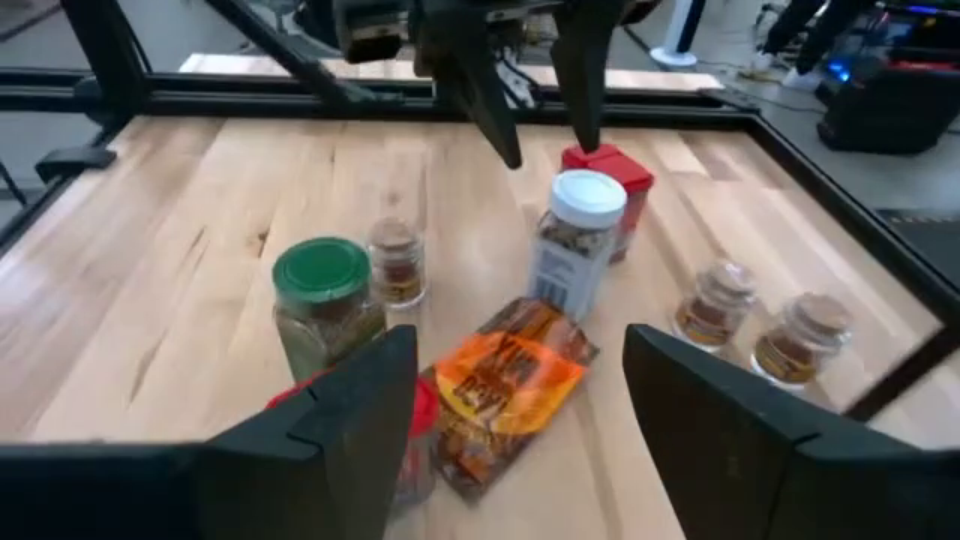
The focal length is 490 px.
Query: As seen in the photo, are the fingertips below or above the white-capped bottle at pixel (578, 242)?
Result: The fingertips appear below the white-capped bottle at pixel (578, 242) in the photo.
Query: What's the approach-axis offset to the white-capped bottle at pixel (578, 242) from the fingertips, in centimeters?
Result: About 18.4 cm.
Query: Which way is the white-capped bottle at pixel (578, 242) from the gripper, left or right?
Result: Confirmed: right.
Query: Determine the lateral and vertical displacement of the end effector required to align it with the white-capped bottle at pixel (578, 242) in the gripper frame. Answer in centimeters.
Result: The gripper should go 4.9 cm to the right and 3.4 cm down.
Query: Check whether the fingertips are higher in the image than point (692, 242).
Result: No.
